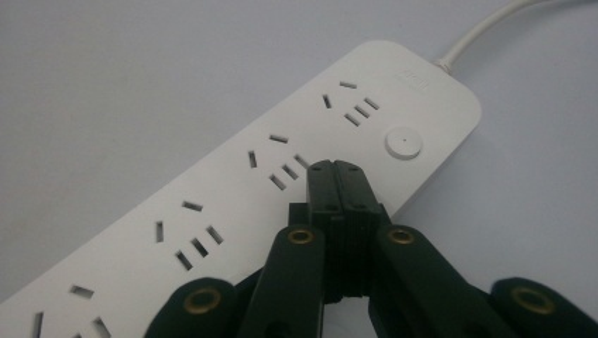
Q1. what is distance of the spot at pixel (471,207) to the camera
[inches] Roughly is fine. Return JSON.
A1. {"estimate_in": 6}

Q2. How much distance separates the camera from the spot at pixel (47,154) in inches? Roughly is fine. Return JSON.
A2. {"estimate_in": 6}

Q3. Let me know the depth of the round white button @ (405,141). [inches] Roughly is fine. Return JSON.
A3. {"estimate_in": 5}

Q4. What's the range from the camera to the spot at pixel (133,61) in inches? Roughly is fine. Return JSON.
A4. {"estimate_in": 7}

Q5. Check: the spot at pixel (522,89) nearer than 11 inches to camera? Return JSON.
A5. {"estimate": true}

Q6. the depth at the spot at pixel (182,275) in inches? Roughly is fine. Return JSON.
A6. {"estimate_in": 4}

